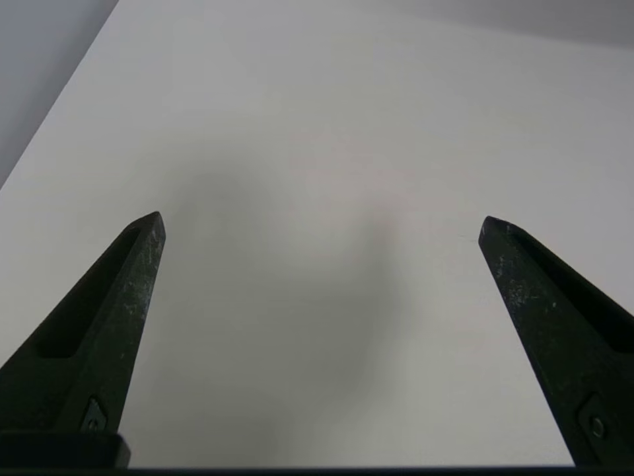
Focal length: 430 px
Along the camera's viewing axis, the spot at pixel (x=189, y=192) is 0.237 meters out.
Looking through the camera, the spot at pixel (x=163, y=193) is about 0.239 meters away.
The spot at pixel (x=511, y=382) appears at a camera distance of 0.187 meters.
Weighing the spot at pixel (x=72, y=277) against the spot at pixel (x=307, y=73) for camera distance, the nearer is the spot at pixel (x=72, y=277).
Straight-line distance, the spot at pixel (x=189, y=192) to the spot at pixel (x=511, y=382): 0.185 meters.
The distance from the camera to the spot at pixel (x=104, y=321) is 0.078 meters.
